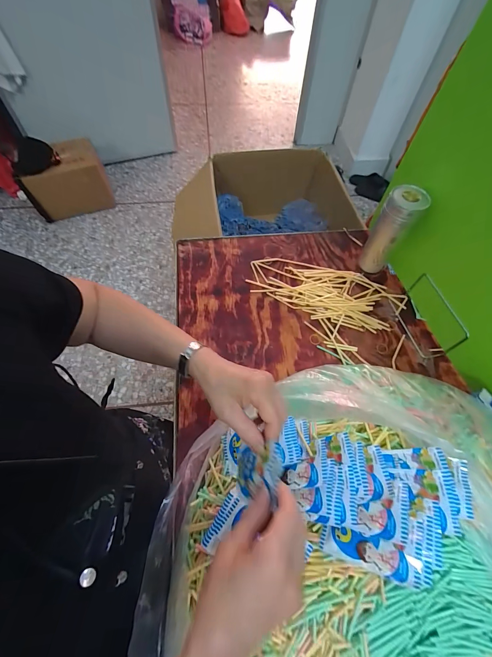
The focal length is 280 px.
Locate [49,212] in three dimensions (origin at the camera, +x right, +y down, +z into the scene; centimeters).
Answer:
(-110.2, -64.7, 158.4)

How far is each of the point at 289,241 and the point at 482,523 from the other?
603 mm

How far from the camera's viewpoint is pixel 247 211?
1265 mm

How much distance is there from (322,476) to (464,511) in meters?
0.159

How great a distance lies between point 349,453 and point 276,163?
1020 mm

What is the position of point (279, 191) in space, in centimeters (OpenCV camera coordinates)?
(13.4, -54.7, 113.3)

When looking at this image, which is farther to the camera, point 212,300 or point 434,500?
point 212,300

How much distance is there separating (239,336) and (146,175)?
6.059ft

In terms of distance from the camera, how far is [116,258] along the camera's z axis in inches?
59.99

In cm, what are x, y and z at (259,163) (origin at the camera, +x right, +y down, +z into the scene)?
(5.1, -61.0, 104.7)

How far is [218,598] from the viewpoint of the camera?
0.685 ft

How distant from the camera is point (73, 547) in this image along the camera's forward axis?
0.671 feet

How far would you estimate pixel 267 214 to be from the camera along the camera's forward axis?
1.257 m

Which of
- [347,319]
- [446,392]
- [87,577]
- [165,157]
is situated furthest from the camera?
[165,157]

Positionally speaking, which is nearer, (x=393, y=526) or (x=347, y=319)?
(x=393, y=526)

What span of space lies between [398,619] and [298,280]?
0.536 metres

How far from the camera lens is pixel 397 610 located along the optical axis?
30.5 cm

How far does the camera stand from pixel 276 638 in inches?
12.40

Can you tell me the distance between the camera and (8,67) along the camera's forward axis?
1.388m

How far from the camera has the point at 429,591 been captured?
0.307 meters

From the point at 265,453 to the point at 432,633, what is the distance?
261mm

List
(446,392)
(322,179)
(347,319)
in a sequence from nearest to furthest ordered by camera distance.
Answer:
(446,392), (347,319), (322,179)

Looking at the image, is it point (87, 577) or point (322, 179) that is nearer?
point (87, 577)
